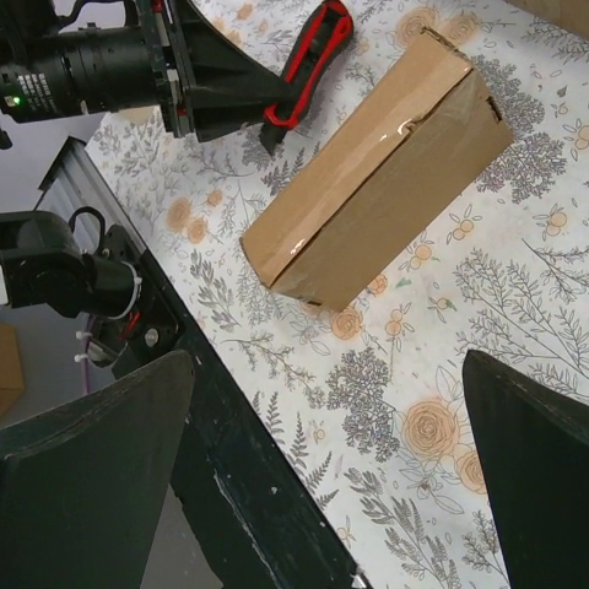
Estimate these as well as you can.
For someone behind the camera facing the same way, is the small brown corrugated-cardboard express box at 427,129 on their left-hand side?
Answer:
no
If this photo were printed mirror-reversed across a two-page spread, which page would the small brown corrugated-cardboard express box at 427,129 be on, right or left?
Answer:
left
